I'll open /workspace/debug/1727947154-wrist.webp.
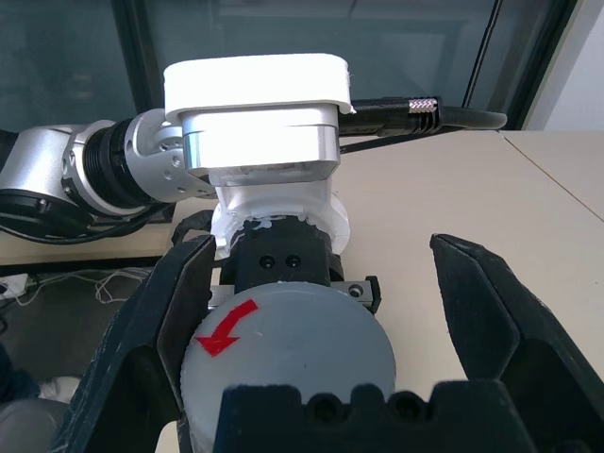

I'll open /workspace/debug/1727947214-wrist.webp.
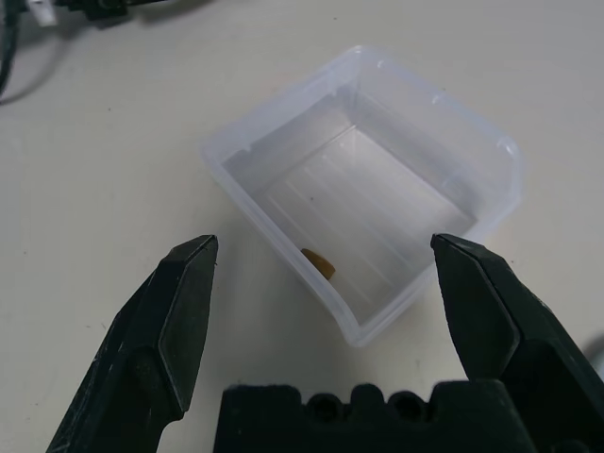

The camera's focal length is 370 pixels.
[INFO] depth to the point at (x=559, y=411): 7.0cm
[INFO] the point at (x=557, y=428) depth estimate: 7.1cm
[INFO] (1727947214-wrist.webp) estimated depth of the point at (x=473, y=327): 9.6cm
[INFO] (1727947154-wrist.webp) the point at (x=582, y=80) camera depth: 122.6cm
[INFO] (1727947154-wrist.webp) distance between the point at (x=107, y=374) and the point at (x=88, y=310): 120.1cm
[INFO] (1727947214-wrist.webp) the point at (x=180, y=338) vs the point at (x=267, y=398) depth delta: 2.8cm
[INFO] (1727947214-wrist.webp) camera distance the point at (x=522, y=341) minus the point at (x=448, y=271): -3.9cm
